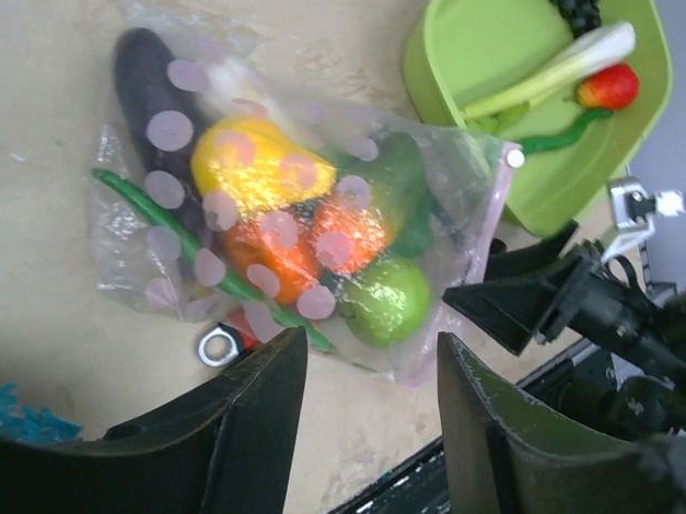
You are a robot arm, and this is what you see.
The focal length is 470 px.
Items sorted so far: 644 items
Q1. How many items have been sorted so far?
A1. So far, 644 items have been sorted.

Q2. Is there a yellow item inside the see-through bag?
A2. Yes, there is a yellow item inside the bag.

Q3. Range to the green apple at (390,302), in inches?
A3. 15 in.

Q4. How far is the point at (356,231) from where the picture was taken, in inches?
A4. 13 in.

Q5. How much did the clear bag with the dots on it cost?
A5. I can't tell the bag's price from a photo.

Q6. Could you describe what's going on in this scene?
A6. A clear bag with pale pink dots lies on a beige surface, holding what look like toy fruits and vegetables in several colors. A green container with more produce-like items sits at the upper right. Black gripper fingers reach in from the bottom, and another dark gripper is by the bag's right edge.

